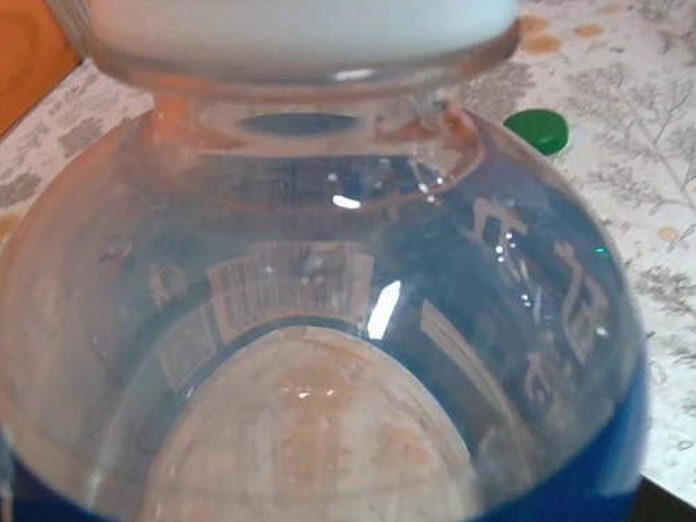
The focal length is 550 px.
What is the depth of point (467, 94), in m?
0.412
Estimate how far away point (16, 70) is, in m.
0.696
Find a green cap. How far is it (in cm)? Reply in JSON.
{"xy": [537, 130], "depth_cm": 34.2}
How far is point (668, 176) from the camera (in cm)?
29.8
